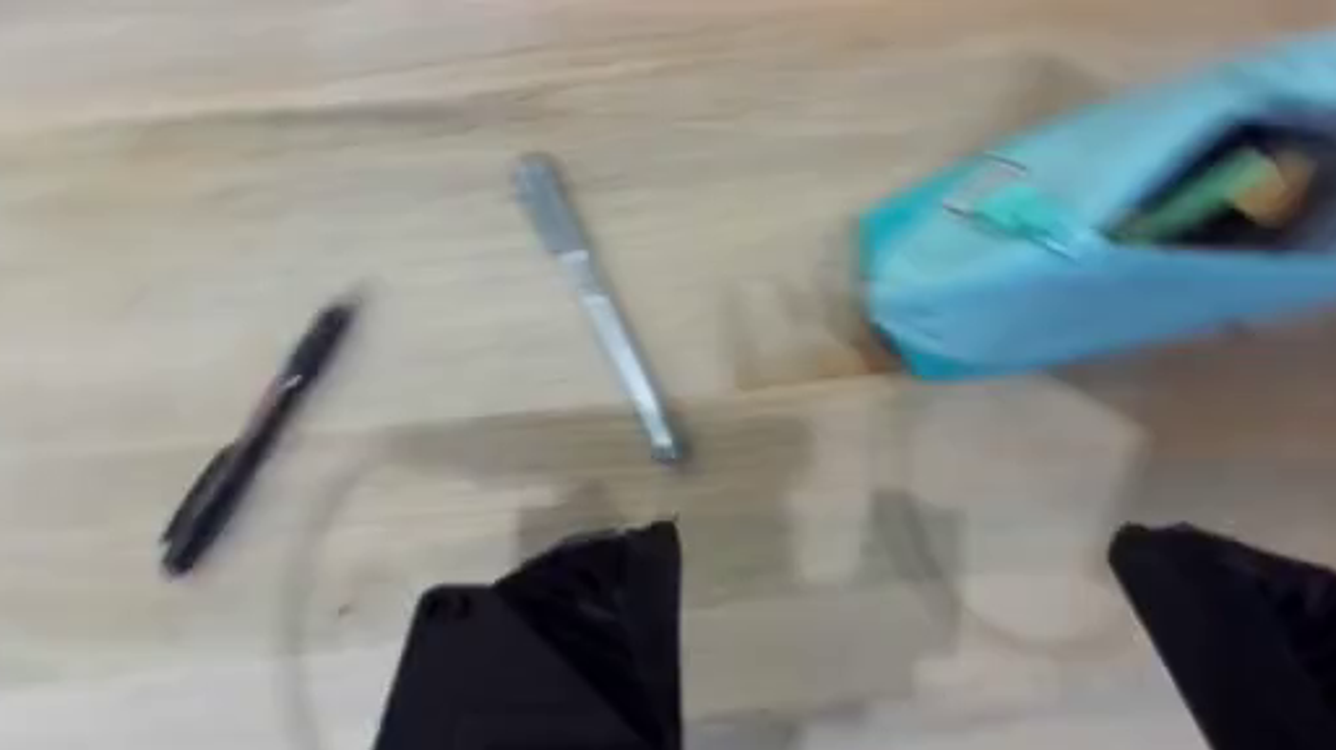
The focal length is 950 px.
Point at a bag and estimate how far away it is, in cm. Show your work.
Pixel: (1009, 282)
Edges: (1123, 98), (1192, 331)
Apparent size = √((1192 − 1123)² + (331 − 98)²) = 243 px
Real size ≈ 9.3 cm
Depth = focal length × real size / apparent size = 950 × 9.3 / 243 = 36.4 cm
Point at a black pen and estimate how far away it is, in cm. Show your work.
Pixel: (199, 522)
Edges: (166, 568), (342, 304)
Apparent size = √((342 − 166)² + (568 − 304)²) = 317 px
Real size ≈ 12.7 cm
Depth = focal length × real size / apparent size = 950 × 12.7 / 317 = 38.1 cm
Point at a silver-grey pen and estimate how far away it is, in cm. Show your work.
Pixel: (540, 186)
Edges: (526, 157), (664, 461)
Apparent size = √((664 − 526)² + (461 − 157)²) = 334 px
Real size ≈ 14.0 cm
Depth = focal length × real size / apparent size = 950 × 14.0 / 334 = 39.8 cm
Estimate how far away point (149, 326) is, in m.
0.39
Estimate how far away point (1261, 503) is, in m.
0.43
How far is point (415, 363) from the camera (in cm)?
39.8
